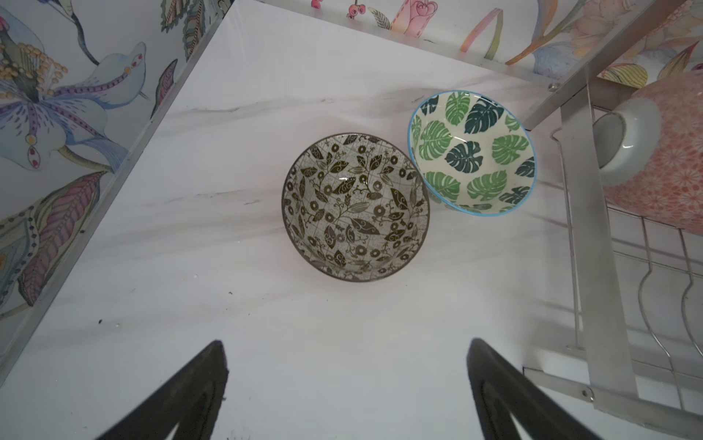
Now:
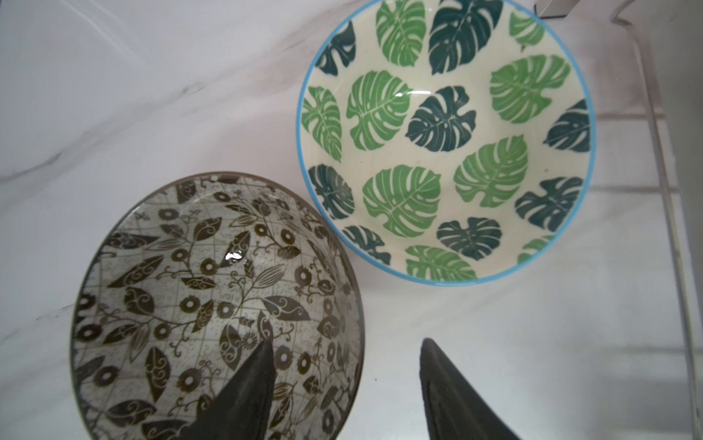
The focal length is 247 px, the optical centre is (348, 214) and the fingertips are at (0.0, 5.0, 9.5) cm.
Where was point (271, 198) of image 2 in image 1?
[389, 155]
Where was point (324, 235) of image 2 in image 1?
[414, 176]
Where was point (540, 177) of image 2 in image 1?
[512, 187]
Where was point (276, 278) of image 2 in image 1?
[362, 209]
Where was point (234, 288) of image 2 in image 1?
[336, 207]
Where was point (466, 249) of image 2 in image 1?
[474, 209]
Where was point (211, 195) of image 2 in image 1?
[358, 146]
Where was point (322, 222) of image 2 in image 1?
[416, 169]
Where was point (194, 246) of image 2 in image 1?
[327, 174]
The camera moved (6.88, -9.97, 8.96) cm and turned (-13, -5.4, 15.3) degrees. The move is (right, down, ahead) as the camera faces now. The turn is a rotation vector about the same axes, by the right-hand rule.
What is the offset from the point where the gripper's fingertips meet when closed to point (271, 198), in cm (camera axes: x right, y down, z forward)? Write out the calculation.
Same point in image 1: (389, 155)
Lens distortion: small
With the camera's turn undone = (389, 155) rotated by (13, 5.4, -15.3) degrees = (391, 77)
Disparity in y = 77 - 198 = -121 px
Pixels from centre = 77 - 214 = -137 px
Depth = (focal length * move down - pixels from centre * move ahead) / disparity = (247 * (-9.97) - (-137) * 8.96) / (-121) = (-2462.59 - (-1227.52)) / (-121) = -1235.07 / (-121) = 10.2 cm
Right of the camera = (x - centre x) * depth / focal length = (271 - 348) * 10.2 / 247 = -3.2 cm
Down from the camera = (y - centre y) * depth / focal length = (198 - 214) * 10.2 / 247 = -0.7 cm
Offset = (right, down, depth) - fingertips = (-3.2, -0.7, 10.2) - (0.0, 5.0, 9.5) = (-3.2, -5.7, 0.7) cm
Between the fingers? no
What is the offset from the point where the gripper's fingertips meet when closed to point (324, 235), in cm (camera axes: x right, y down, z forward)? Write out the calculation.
Same point in image 1: (414, 176)
Lens distortion: small
With the camera's turn undone = (414, 176) rotated by (13, 5.4, -15.3) degrees = (424, 92)
Disparity in y = 92 - 235 = -143 px
Pixels from centre = 92 - 214 = -122 px
Depth = (focal length * move down - pixels from centre * move ahead) / disparity = (247 * (-9.97) - (-122) * 8.96) / (-143) = (-2462.59 - (-1093.12)) / (-143) = -1369.47 / (-143) = 9.6 cm
Right of the camera = (x - centre x) * depth / focal length = (324 - 348) * 9.6 / 247 = -0.9 cm
Down from the camera = (y - centre y) * depth / focal length = (235 - 214) * 9.6 / 247 = 0.8 cm
Offset = (right, down, depth) - fingertips = (-0.9, 0.8, 9.6) - (0.0, 5.0, 9.5) = (-0.9, -4.2, 0.1) cm
Between the fingers? no
